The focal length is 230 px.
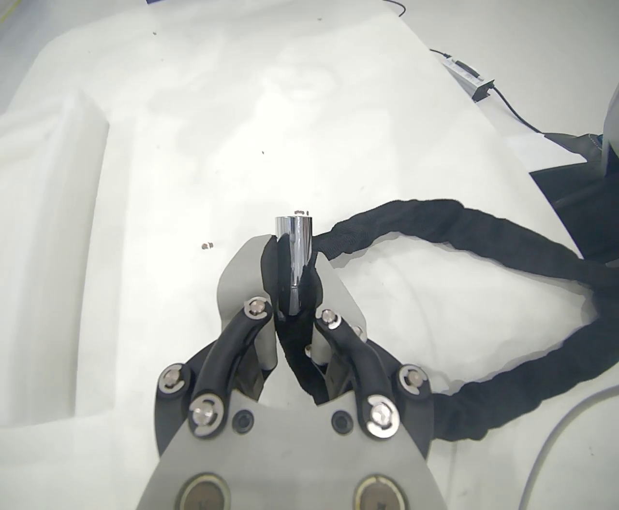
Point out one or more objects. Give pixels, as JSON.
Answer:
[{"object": "cable lock", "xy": [484, 228]}]

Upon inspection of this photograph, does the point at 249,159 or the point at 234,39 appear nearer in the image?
the point at 249,159

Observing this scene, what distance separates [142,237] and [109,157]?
119mm

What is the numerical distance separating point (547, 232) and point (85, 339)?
370 mm

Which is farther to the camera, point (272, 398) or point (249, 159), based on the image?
point (249, 159)

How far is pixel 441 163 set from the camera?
0.670 ft

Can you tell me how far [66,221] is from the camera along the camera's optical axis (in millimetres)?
179

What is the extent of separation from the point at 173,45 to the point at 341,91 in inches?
10.47

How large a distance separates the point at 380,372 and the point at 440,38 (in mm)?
2080

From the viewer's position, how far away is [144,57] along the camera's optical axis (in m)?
0.30

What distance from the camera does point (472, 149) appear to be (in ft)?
0.68

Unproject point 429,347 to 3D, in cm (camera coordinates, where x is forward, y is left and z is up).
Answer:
(14.8, -8.7, -5.8)

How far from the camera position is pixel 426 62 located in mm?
261

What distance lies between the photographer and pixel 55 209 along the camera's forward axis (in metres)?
0.17

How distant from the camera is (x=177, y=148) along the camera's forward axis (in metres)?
0.23

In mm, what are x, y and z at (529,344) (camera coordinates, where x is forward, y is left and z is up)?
(144, -155, -57)

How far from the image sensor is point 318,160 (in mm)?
214

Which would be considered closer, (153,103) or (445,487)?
(445,487)
